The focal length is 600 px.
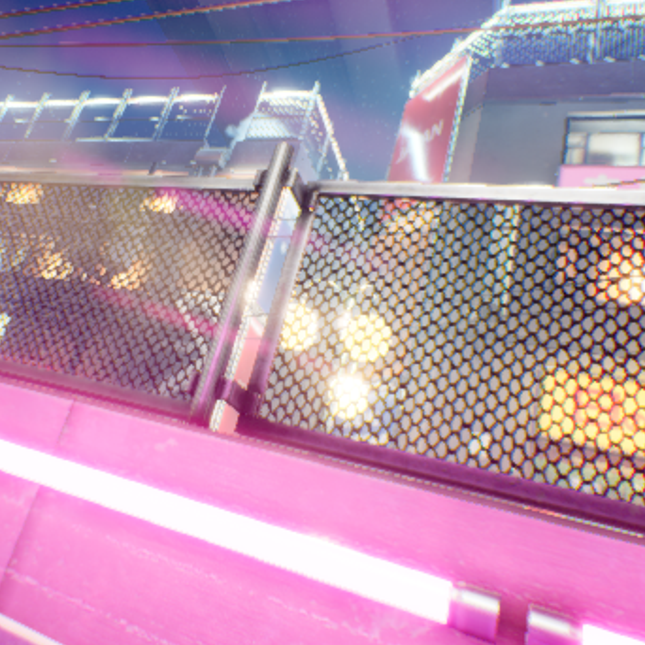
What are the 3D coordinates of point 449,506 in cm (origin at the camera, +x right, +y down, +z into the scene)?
(29, 44, 160)

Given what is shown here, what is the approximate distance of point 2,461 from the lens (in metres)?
1.69

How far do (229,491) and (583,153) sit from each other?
1498 cm

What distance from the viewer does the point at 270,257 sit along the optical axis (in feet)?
59.7

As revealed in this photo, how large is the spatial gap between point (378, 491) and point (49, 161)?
80.1ft

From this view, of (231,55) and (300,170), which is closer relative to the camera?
(300,170)

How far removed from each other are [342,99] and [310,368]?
2189cm

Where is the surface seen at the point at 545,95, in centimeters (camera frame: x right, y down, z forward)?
(504, -536, 1479)

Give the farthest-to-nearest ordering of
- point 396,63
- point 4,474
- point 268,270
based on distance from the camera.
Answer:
point 396,63 > point 268,270 > point 4,474

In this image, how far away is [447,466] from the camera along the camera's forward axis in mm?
2124

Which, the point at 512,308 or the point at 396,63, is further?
the point at 396,63

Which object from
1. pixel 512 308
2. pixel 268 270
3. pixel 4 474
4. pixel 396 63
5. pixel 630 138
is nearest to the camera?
pixel 4 474

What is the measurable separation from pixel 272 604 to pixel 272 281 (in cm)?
1720

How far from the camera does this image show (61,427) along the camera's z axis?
1929mm

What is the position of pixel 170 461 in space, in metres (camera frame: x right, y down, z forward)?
(-0.47, 0.41, 1.80)

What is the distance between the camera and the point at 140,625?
64.2 inches

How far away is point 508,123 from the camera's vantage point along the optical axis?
1476 cm

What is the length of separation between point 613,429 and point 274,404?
10.6 m

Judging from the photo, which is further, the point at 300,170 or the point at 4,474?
the point at 300,170

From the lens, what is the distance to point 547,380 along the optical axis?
12.4 metres

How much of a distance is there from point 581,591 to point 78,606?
1.28m

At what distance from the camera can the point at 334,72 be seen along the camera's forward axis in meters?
34.2

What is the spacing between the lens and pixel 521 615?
1478 mm
